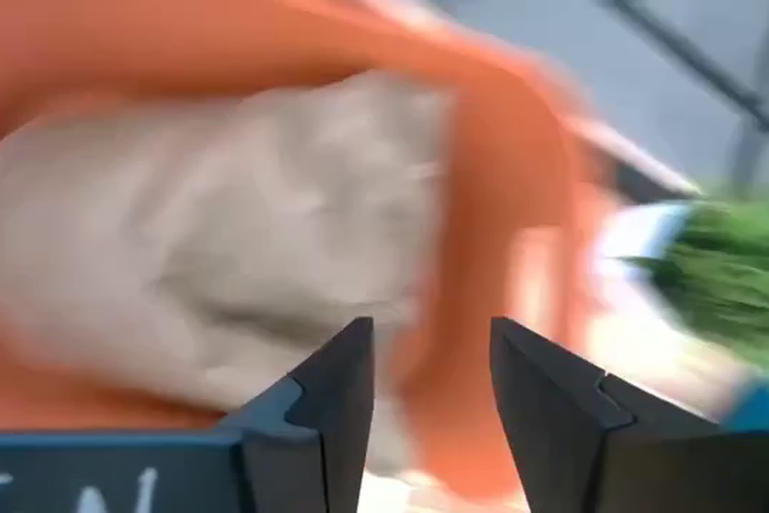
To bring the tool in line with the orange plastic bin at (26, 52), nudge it left.
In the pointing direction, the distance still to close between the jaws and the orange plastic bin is 11.9 cm.
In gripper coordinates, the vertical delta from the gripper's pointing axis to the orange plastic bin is 7.3 cm up.
